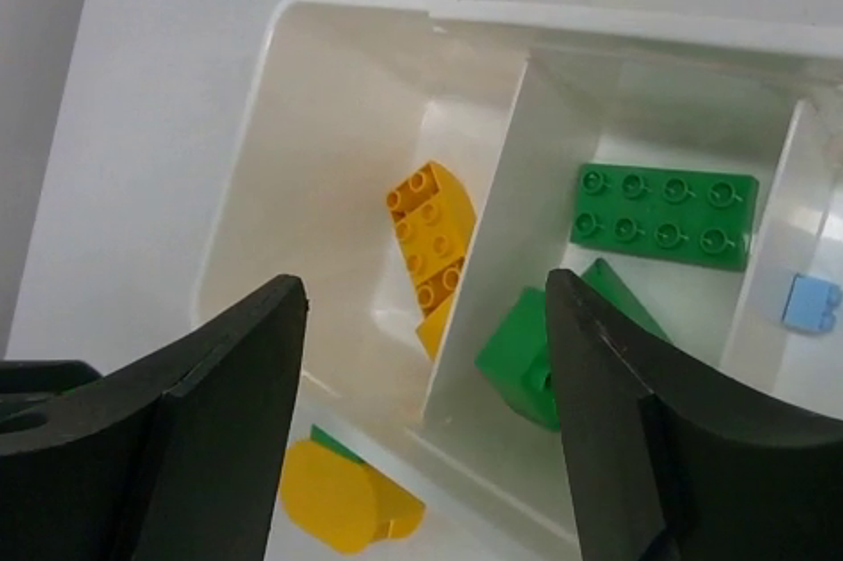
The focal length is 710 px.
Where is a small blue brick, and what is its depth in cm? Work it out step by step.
Location: (815, 298)
Endpoints: (805, 330), (820, 279)
Span in the image = sqrt((820 - 805)^2 + (330 - 279)^2) = 53 px
Actual span: about 1.6 cm
Distance from the camera = focal length * actual span / span in the image = 710 * 1.6 / 53 = 21.4 cm
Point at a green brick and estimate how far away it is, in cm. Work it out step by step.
Location: (688, 218)
Endpoints: (658, 257), (669, 170)
Span in the image = sqrt((669 - 658)^2 + (257 - 170)^2) = 88 px
Actual span: about 3.0 cm
Distance from the camera = focal length * actual span / span in the image = 710 * 3.0 / 88 = 24.2 cm
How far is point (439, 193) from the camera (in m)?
0.30
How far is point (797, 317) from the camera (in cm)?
21.1
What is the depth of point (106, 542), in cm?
6.4
